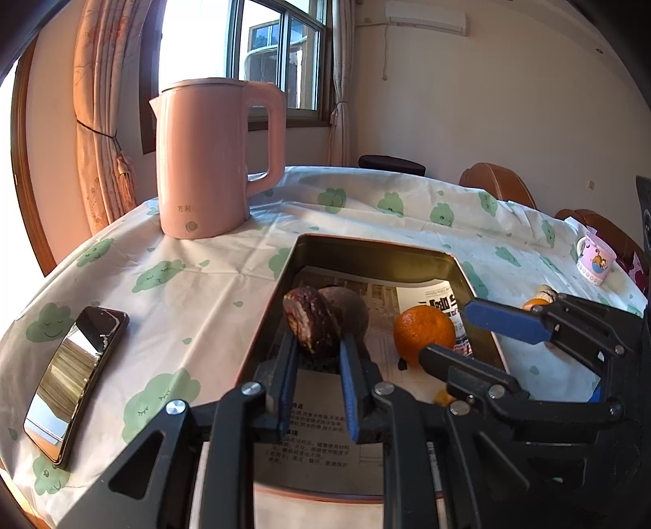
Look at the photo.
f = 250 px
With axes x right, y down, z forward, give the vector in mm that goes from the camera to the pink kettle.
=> (-142, -115, 280)
